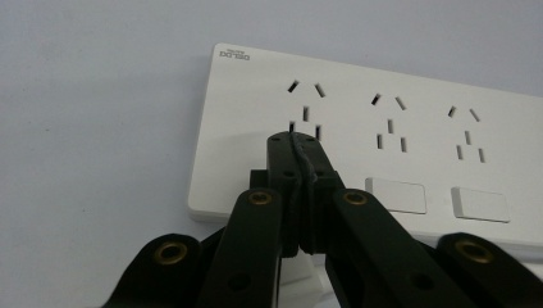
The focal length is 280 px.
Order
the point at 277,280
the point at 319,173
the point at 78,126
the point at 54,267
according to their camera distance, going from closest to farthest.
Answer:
the point at 277,280
the point at 319,173
the point at 54,267
the point at 78,126

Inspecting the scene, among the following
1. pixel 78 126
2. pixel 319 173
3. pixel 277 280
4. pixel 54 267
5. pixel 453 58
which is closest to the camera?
pixel 277 280

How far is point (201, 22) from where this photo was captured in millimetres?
173

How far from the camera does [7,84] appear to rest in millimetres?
142

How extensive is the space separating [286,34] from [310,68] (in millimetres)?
51

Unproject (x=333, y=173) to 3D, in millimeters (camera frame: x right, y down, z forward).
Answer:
(18, 6, 83)

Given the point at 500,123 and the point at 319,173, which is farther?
the point at 500,123

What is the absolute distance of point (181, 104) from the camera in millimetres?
152

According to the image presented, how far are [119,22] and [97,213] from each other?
11.2cm

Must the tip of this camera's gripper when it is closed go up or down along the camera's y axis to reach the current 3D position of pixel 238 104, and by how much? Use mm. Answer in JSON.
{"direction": "up", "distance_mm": 25}

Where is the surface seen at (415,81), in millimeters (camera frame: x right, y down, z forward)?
(79, -40, 151)

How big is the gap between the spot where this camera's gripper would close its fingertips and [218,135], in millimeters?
38

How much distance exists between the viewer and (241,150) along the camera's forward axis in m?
0.12

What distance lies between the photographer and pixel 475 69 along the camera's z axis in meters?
0.19

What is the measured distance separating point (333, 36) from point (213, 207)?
0.456 feet

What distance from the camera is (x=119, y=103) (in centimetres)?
14.7

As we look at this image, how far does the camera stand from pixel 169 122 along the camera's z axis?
5.82 inches

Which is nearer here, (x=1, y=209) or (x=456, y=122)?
(x=1, y=209)

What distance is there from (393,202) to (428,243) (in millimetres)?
27

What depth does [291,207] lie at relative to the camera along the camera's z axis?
8.0cm

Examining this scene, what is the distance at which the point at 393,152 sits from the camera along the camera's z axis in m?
0.13

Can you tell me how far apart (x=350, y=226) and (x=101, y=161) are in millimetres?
125

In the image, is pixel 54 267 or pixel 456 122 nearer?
pixel 54 267

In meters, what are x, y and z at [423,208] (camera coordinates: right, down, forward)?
(0.069, 0.025, 0.126)

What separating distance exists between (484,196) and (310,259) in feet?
0.31

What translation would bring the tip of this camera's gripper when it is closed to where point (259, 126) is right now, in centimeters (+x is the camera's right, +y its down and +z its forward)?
(-1.6, -1.5, 1.7)

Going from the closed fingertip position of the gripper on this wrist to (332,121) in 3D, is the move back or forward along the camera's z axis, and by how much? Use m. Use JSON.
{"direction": "forward", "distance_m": 0.023}
